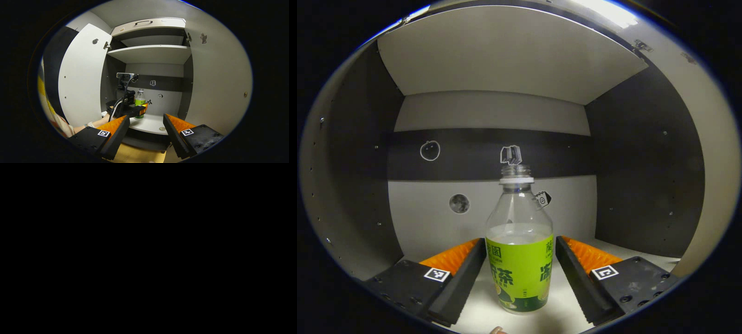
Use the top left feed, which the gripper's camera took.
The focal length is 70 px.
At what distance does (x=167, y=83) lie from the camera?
0.488 meters

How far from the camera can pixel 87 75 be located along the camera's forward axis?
0.272 meters

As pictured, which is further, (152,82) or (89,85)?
(152,82)

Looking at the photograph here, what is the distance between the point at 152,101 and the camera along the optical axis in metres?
0.517

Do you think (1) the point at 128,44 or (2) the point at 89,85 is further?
(1) the point at 128,44

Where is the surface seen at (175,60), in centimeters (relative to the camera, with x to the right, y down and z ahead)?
(19.2, -16.5, 39.9)

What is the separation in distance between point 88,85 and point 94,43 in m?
0.263

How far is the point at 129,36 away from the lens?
0.383m

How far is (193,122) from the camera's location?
0.155 metres

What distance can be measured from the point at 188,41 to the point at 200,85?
24.3 centimetres

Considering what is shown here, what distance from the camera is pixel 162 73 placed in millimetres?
499

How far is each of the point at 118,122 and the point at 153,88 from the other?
0.426 m

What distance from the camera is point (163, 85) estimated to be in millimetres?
496

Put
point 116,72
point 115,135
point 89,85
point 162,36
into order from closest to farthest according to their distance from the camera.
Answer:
point 115,135, point 89,85, point 162,36, point 116,72

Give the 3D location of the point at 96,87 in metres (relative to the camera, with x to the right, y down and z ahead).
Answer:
(-0.271, 0.025, 0.343)

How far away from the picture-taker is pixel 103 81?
1.273 feet

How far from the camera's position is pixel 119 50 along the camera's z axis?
343 mm

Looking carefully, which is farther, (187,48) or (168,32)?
(168,32)

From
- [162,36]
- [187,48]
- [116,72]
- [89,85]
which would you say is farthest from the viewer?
[116,72]

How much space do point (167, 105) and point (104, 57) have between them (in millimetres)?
554

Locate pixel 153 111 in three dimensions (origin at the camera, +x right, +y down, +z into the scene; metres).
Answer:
(0.064, 0.240, 0.511)

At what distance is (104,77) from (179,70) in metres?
0.494

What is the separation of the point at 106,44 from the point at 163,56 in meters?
0.362
